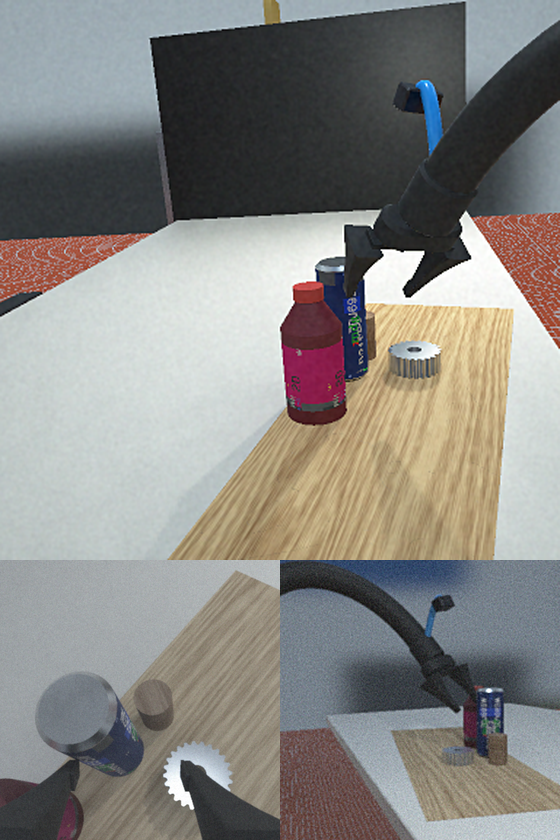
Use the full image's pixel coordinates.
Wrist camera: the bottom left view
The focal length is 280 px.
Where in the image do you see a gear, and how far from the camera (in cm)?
(203, 761), 25.4 cm

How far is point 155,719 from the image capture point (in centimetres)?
25.6

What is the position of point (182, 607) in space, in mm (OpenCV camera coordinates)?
(52, -113, 346)

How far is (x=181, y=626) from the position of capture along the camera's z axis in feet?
1.105

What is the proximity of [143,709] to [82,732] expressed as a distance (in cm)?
9.4

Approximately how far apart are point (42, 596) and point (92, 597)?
75mm

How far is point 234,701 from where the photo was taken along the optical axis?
0.963 feet

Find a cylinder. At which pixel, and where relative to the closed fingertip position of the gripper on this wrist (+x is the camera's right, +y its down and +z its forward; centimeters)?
[155,704], offset (2.0, -4.0, 6.3)

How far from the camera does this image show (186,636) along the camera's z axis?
12.97 inches

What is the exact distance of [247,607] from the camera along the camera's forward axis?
0.332 metres

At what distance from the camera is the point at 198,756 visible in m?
0.256

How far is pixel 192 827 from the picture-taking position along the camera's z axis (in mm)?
256

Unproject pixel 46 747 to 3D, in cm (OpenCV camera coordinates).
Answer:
(-10.3, 5.3, 30.5)

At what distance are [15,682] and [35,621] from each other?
0.296 feet

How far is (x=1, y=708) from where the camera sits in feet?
1.087

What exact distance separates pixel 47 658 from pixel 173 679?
0.160 meters

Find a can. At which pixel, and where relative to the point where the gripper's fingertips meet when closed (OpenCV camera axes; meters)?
(89, 724), offset (-0.023, -0.030, -0.022)
